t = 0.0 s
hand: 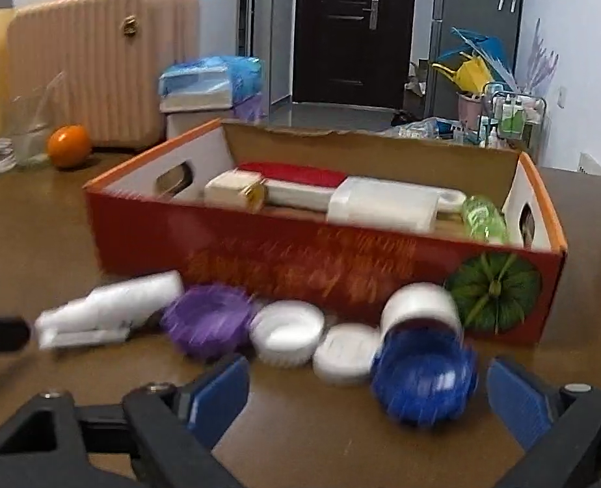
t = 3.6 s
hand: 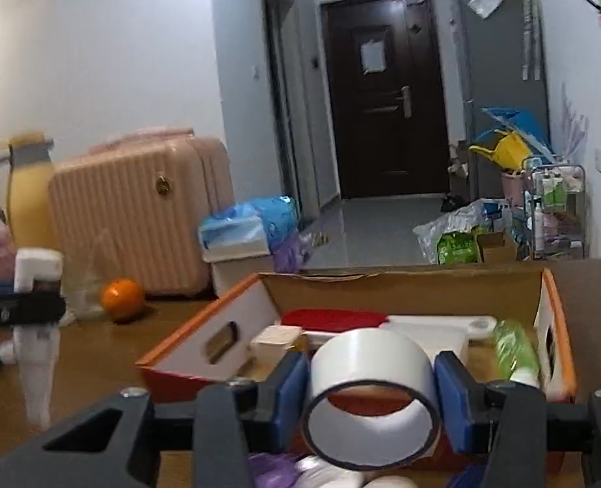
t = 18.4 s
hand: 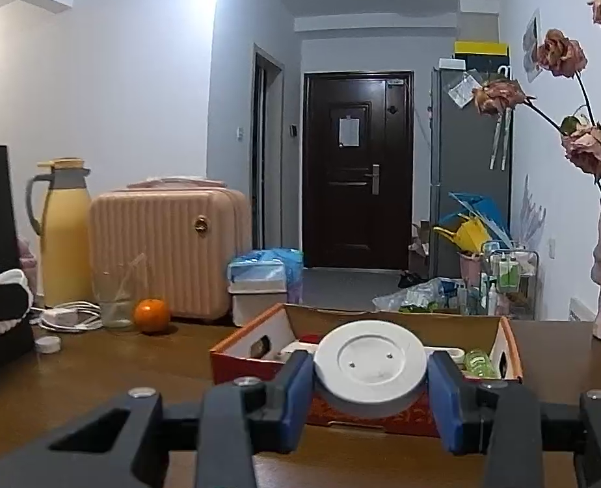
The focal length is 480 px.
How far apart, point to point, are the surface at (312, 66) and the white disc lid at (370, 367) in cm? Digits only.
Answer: 533.9
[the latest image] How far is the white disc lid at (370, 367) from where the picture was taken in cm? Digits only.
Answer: 14.6
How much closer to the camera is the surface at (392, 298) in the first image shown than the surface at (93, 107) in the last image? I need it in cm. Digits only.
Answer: 304.3
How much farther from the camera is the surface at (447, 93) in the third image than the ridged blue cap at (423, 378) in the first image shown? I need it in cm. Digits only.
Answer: 290.1
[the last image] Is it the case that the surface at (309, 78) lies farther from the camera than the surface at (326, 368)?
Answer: Yes
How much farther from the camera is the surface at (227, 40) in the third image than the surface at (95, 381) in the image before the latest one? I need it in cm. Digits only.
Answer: 276.9
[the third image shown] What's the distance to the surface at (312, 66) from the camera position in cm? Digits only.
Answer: 509.9
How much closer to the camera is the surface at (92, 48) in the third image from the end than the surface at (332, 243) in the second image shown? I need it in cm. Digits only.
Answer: 322.7
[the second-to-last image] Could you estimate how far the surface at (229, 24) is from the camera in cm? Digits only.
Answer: 299.8
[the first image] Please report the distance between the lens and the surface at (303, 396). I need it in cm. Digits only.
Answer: 25.1
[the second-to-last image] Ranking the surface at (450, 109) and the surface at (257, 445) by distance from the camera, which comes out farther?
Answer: surface at (450, 109)
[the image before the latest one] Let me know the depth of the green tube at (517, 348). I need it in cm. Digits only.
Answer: 38.2
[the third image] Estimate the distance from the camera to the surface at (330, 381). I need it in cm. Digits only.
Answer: 14.0
